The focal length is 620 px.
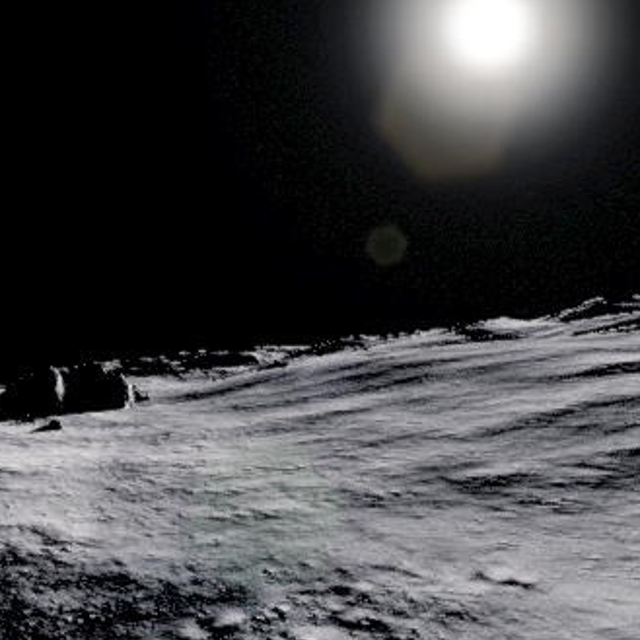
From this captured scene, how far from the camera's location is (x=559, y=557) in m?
21.3

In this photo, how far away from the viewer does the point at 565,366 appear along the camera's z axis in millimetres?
72402

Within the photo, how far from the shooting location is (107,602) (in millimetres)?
23854

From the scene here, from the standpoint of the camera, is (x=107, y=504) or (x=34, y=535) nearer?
(x=34, y=535)

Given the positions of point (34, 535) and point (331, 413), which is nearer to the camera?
point (34, 535)

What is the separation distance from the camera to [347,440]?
5030cm

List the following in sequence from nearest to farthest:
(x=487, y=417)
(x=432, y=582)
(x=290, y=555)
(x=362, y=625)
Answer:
(x=362, y=625) → (x=432, y=582) → (x=290, y=555) → (x=487, y=417)

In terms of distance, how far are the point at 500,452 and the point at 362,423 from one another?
73.9 ft

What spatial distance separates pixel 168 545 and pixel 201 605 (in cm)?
721

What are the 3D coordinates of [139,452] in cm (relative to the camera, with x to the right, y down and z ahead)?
(-1558, 1168, 5595)

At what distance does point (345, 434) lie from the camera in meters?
53.7

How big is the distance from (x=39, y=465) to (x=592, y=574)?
42191mm

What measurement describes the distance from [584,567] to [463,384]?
181 feet

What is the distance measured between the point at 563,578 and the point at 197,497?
2287 centimetres

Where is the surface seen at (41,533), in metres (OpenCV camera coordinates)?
(-13.57, 10.61, 31.96)

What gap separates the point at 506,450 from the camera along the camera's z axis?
38068 millimetres

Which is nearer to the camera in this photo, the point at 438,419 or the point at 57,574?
the point at 57,574

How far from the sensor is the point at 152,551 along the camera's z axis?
2847cm

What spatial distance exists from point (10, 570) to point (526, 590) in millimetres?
21383

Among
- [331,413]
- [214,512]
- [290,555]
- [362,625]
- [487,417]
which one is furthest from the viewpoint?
[331,413]

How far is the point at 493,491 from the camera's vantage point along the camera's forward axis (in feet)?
99.3

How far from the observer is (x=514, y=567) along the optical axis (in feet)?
69.4

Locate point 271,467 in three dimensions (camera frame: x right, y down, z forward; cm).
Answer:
(-316, 1022, 4323)
